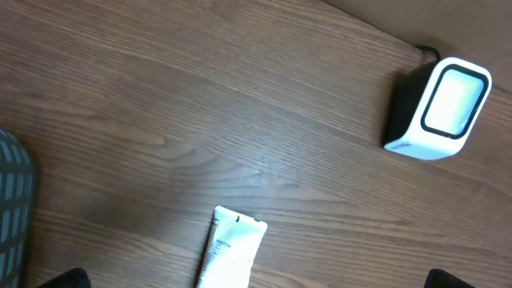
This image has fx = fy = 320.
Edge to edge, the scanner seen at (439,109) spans 11 cm.
